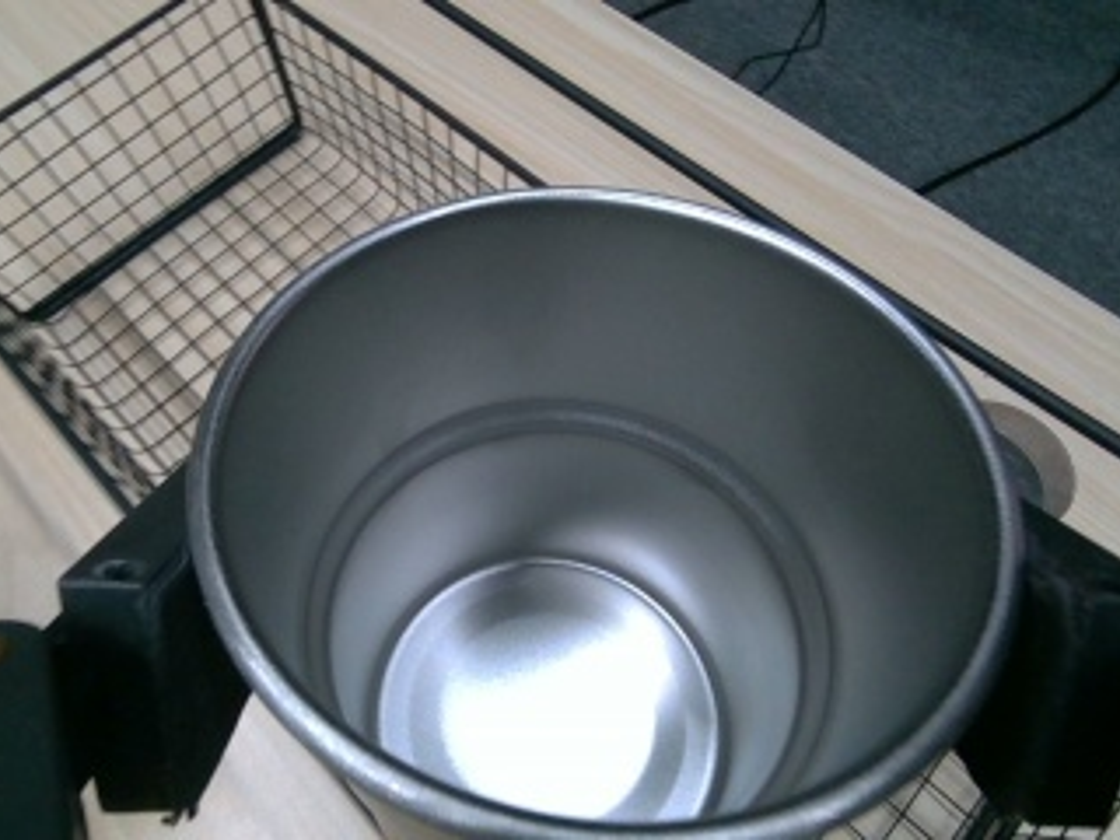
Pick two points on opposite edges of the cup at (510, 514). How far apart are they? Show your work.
Real span ≈ 7.6 cm
Endpoints: (187, 514), (1020, 514)
Span in the image = 1020 − 187 = 833 px
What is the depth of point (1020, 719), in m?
0.069
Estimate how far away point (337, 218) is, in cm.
32.3
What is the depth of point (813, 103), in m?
1.235
